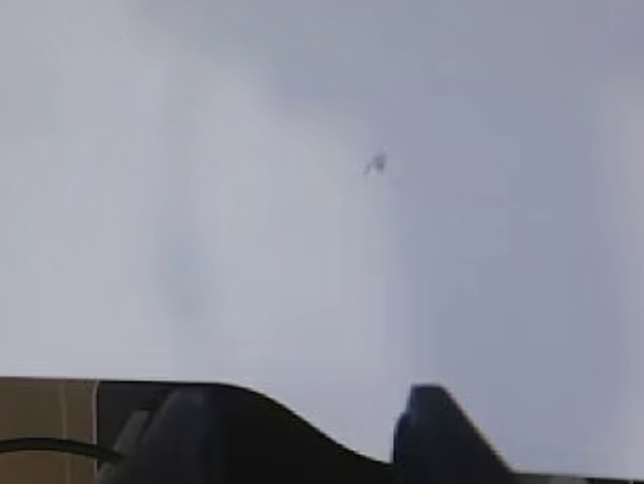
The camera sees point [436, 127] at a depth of 31.4 centimeters.
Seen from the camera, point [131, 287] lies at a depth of 35.2 centimeters.
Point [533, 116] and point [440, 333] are 7.2 centimeters apart.
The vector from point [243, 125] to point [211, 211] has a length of 3.1 centimeters.
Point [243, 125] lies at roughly 33.2 centimeters from the camera.
